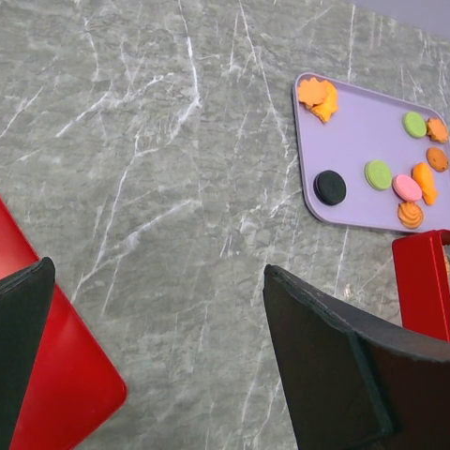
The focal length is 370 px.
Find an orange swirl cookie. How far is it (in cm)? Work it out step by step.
Pixel: (410, 211)
Edge pixels: (410, 202), (410, 229)
Size in pixels = 229 − 202 = 27 px
True size ≈ 3.9 cm
Depth = focal length × true size / size in pixels = 370 × 3.9 / 27 = 53.4 cm
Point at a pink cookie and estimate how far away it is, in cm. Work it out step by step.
Pixel: (408, 189)
Edge pixels: (395, 177), (418, 200)
Size in pixels = √((418 − 395)² + (200 − 177)²) = 33 px
True size ≈ 4.5 cm
Depth = focal length × true size / size in pixels = 370 × 4.5 / 33 = 50.5 cm
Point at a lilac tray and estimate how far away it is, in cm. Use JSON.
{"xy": [366, 131], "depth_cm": 53.9}
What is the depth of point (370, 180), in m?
0.51
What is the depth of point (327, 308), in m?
0.10
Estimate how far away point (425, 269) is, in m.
0.45
